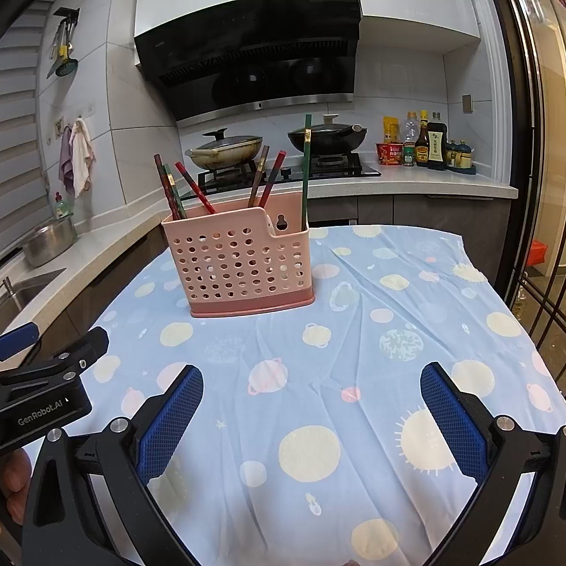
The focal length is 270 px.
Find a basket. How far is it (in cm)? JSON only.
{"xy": [239, 264], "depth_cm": 33.4}
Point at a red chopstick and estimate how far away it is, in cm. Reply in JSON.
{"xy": [282, 154], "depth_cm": 24.9}
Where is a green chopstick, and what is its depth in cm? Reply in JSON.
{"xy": [306, 166], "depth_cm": 31.2}
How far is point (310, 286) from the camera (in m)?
0.372
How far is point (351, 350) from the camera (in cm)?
29.3
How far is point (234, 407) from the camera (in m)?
0.240
